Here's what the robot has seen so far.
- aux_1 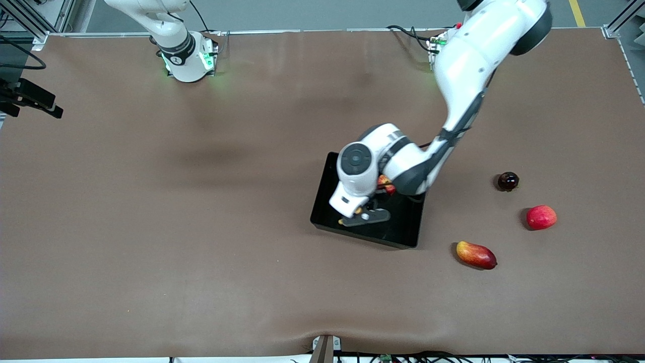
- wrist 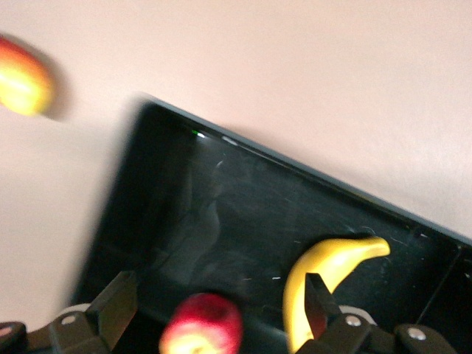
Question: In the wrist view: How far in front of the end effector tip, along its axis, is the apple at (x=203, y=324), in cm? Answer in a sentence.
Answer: Only counting the approach direction, the apple at (x=203, y=324) is forward of the fingertip plane by 8.3 centimeters.

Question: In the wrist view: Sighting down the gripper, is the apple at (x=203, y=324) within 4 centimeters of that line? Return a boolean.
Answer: false

